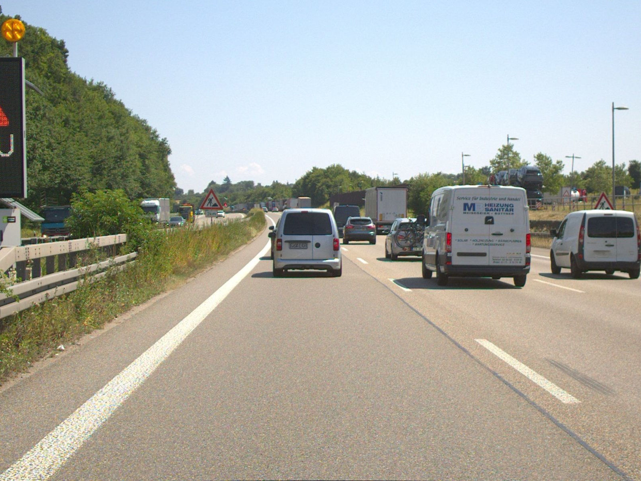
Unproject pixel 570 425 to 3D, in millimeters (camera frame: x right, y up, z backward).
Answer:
(1925, -1416, -10590)

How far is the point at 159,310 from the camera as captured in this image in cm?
2314

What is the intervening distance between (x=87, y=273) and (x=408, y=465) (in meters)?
12.8

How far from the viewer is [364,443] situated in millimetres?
9591

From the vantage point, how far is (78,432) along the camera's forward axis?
32.8 feet

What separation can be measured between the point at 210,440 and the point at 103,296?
9.99 m

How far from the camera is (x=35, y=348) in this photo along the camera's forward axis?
14.5m

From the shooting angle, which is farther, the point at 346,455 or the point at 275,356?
the point at 275,356

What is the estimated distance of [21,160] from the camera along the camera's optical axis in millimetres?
20216

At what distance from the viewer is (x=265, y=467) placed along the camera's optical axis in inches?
341

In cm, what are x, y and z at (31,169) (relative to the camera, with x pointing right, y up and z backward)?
(-426, 103, -2022)

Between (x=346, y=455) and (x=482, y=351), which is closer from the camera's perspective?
(x=346, y=455)

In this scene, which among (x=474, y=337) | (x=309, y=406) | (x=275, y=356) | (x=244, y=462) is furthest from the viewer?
(x=474, y=337)

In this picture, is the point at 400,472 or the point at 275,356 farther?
the point at 275,356

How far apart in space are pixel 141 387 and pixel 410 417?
3003 millimetres

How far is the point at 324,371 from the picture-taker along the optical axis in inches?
555

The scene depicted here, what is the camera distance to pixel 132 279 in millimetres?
25284

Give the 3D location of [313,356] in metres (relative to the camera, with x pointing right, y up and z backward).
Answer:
(-0.08, -1.31, -15.61)

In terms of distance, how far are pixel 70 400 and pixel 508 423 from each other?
376 centimetres

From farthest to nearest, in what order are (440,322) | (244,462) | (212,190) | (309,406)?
(212,190), (440,322), (309,406), (244,462)

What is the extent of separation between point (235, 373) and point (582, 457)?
18.0 ft

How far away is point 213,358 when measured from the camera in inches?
605

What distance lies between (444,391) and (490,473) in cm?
404
